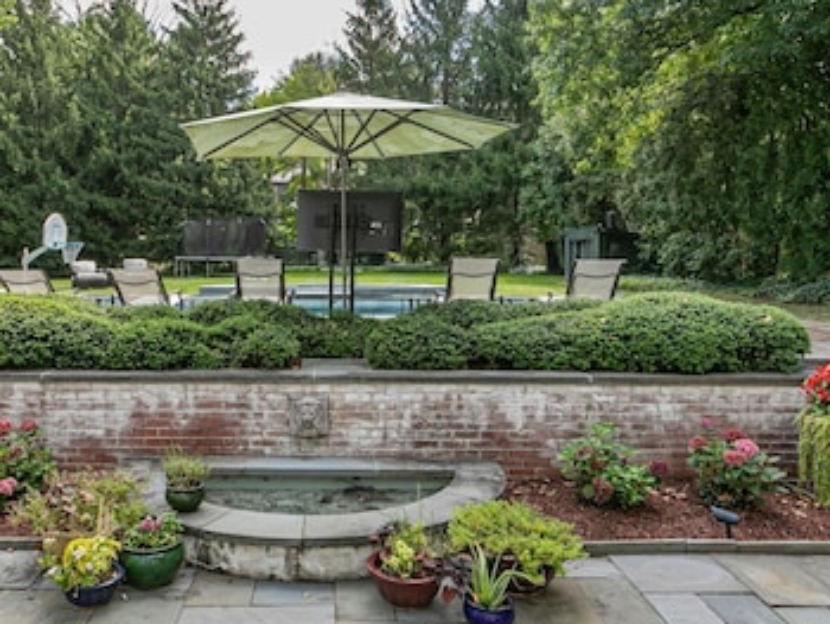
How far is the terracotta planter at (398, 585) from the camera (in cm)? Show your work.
Opposite edges: (367, 568), (438, 592)
Real size ≈ 35.3 cm
Apparent size = √((438 − 367)² + (592 − 568)²) = 75 px
Focal length ≈ 690 px
Depth = focal length × real size ÷ apparent size = 690 × 35.3 ÷ 75 = 324.8 cm
